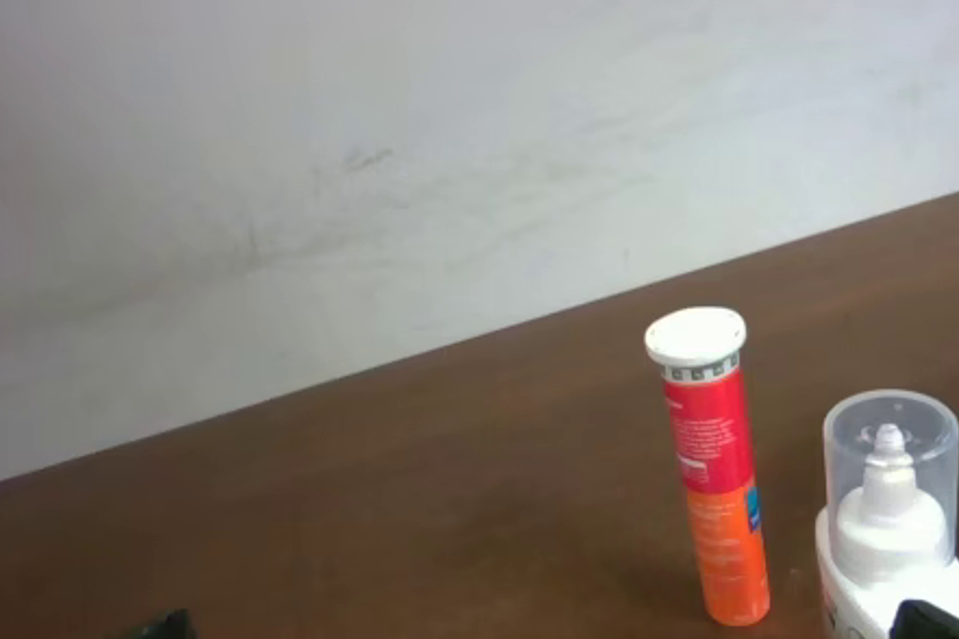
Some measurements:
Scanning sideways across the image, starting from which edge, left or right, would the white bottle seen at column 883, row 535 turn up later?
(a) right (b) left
b

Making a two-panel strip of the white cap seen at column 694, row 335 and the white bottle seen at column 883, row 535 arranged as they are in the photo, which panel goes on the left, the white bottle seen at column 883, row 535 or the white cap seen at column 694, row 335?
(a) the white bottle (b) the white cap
b

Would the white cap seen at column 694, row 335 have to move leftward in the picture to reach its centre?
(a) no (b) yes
b

